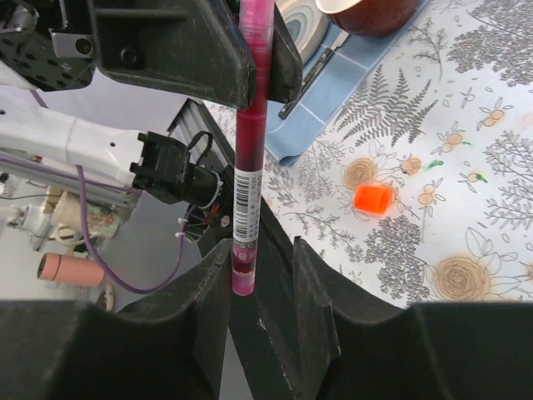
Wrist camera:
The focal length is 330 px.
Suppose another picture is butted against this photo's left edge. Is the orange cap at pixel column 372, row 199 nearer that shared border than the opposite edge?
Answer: no
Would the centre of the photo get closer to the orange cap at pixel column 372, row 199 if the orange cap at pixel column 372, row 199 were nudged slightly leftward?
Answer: yes
